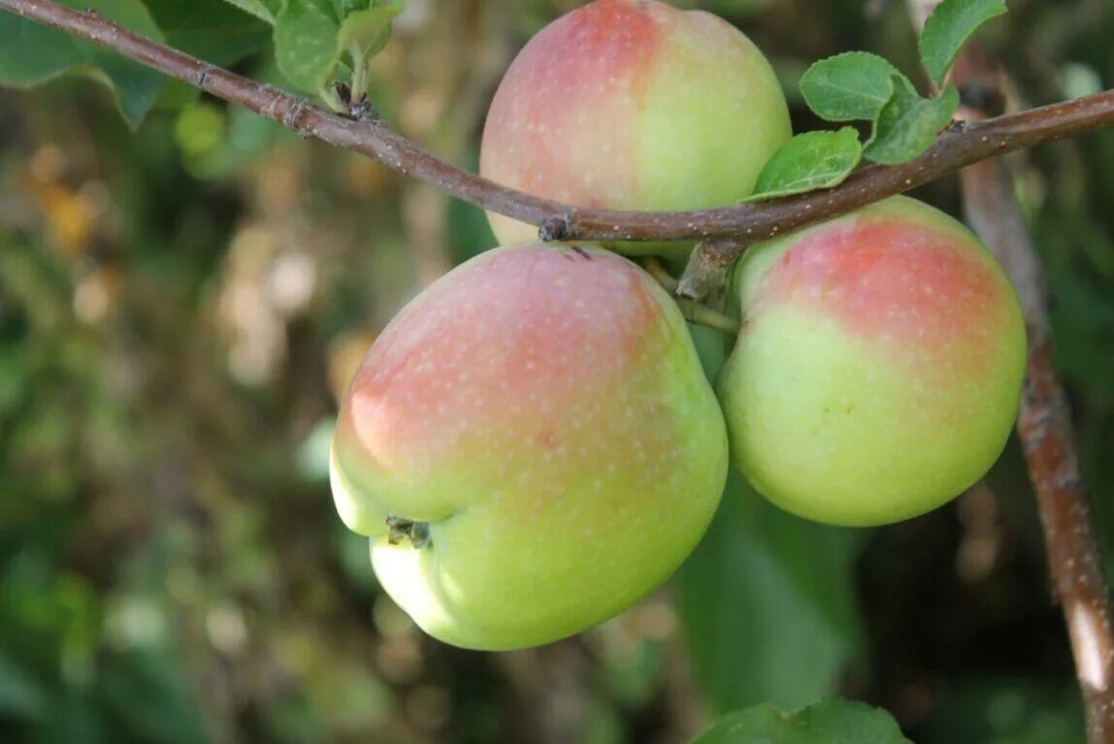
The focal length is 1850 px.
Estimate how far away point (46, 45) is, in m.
0.375
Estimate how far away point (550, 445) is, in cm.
29.3
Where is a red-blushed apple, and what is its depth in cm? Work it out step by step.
Position in the image: (528, 448)
Edge pixels: (421, 625), (638, 271)
Span in pixels = √((638 − 421)² + (625 − 271)²) = 415 px
Real span ≈ 6.7 cm
Depth = focal length × real span / span in pixels = 1850 × 6.7 / 415 = 29.9 cm
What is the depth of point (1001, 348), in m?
0.311
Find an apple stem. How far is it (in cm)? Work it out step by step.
Position in the image: (690, 305)
Edge pixels: (642, 263), (736, 336)
Span in pixels = √((736 − 642)² + (336 − 263)²) = 119 px
Real span ≈ 2.1 cm
Depth = focal length × real span / span in pixels = 1850 × 2.1 / 119 = 32.6 cm
